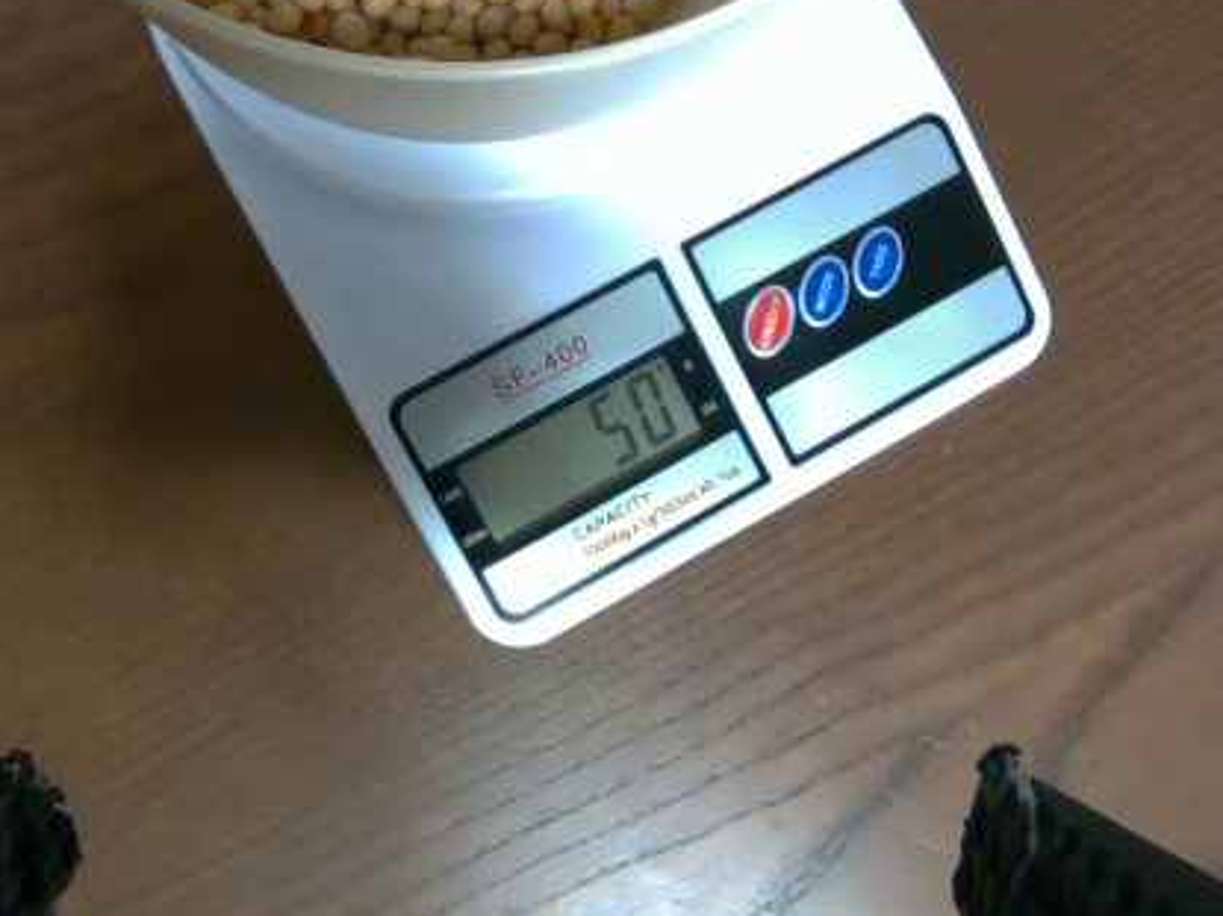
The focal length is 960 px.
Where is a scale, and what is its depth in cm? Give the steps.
Location: (649, 307)
Opposite edges: (324, 352), (914, 29)
Apparent size = sqrt((914 - 324)^2 + (352 - 29)^2) = 673 px
True size: about 15.3 cm
Depth = focal length * true size / apparent size = 960 * 15.3 / 673 = 21.8 cm
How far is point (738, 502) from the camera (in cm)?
21.7
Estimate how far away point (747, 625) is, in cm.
22.3
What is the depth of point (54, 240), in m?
0.212
